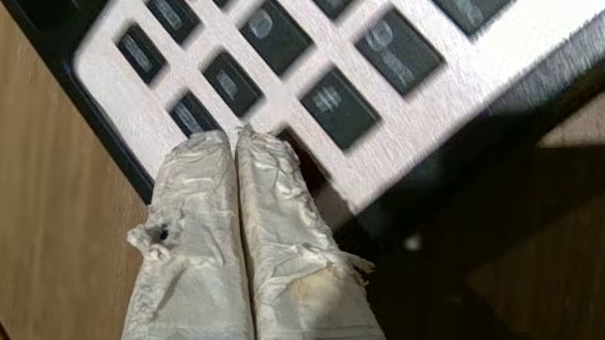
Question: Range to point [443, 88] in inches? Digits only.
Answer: 4.8

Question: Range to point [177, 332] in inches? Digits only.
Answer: 3.1

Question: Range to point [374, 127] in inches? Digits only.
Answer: 5.0

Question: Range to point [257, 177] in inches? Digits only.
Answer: 4.3

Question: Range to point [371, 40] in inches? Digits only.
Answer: 5.0

